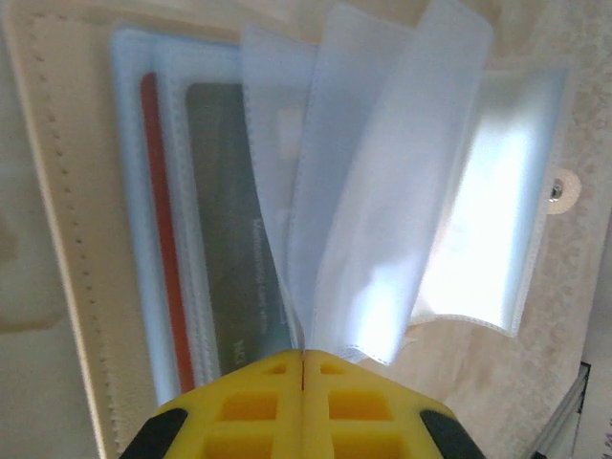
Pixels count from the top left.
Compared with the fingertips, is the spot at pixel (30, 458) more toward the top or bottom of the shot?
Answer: bottom
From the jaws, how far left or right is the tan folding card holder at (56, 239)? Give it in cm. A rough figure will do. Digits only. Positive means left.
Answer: 5
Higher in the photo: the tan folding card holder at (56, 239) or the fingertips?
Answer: the tan folding card holder at (56, 239)
